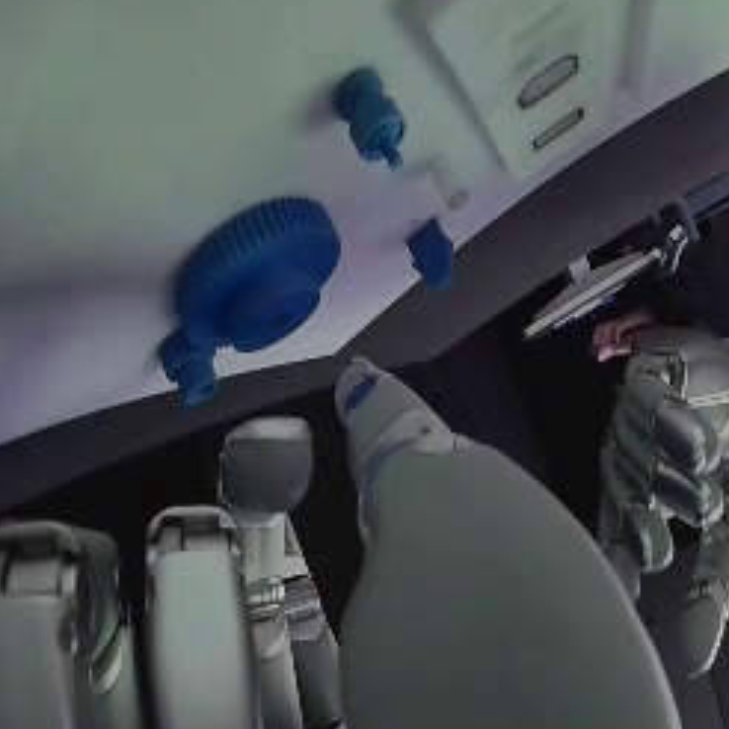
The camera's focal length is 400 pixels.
Input: Please compute the straight-line distance between the gear at [265, 265] and the spot at [170, 229].
Output: In the real scene, the gear at [265, 265] and the spot at [170, 229] are separated by 32 millimeters, point to point.
Input: Tell me how far into the scene the spot at [505, 108] sits, measured from the camera.
Output: The spot at [505, 108] appears at a camera distance of 125 millimeters.
Input: What's the distance from my viewpoint to the gear at [265, 265]?
Output: Looking through the camera, the gear at [265, 265] is about 128 millimeters away.
Input: How much depth separates the spot at [19, 437] from the spot at [120, 386]?
Output: The spot at [120, 386] is farther from the camera than the spot at [19, 437] by 32 millimeters.
Input: Less than 70 millimeters between the lens and the spot at [170, 229]?
Output: no
Input: Need to know the nearer one: the spot at [60, 271] or the spot at [659, 244].
Output: Comparing how far the spot at [60, 271] and the spot at [659, 244] are from the camera, the nearer is the spot at [60, 271].
Input: I'm wondering how far the spot at [277, 217] is from the spot at [659, 244].
Output: The spot at [277, 217] lies at a distance from the spot at [659, 244] of about 1570 millimeters.
